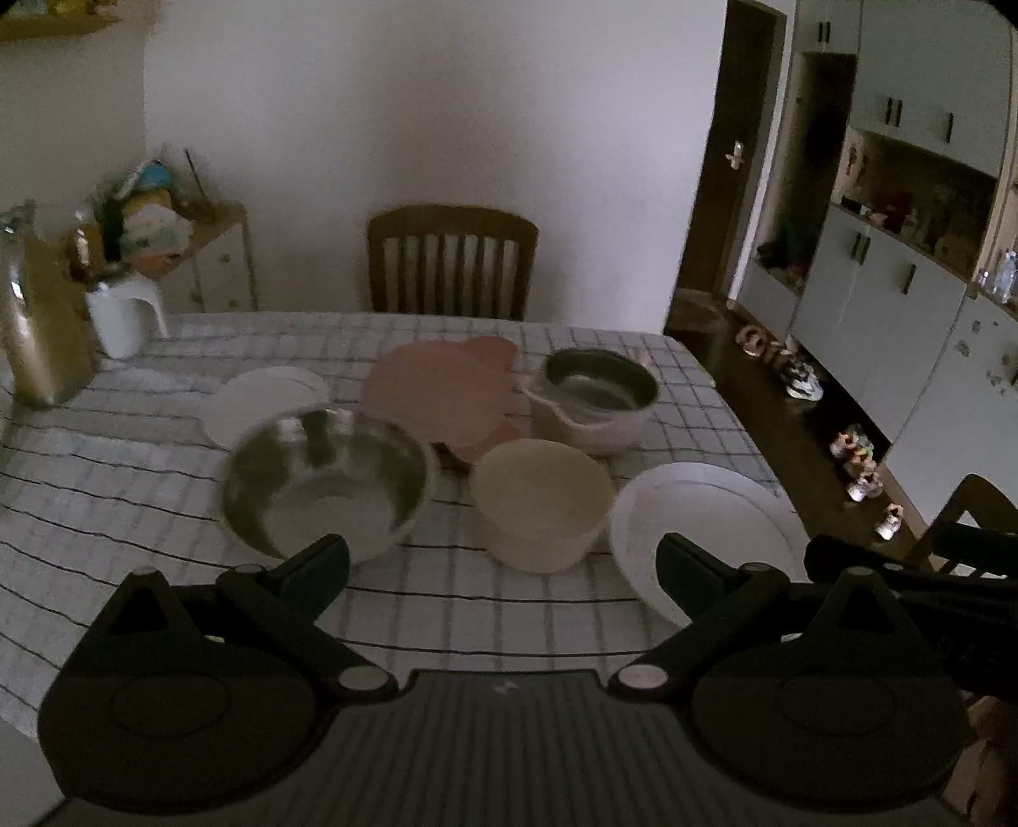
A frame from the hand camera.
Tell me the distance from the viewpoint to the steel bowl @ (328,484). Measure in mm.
Approximately 430mm.
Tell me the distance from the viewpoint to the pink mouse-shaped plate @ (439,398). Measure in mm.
Approximately 524mm.
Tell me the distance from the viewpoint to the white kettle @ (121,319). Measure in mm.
Approximately 525mm.
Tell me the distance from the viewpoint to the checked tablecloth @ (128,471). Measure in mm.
Approximately 401mm.
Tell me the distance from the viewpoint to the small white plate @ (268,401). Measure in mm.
Approximately 518mm.
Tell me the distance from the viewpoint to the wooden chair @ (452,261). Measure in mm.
Approximately 1311mm.
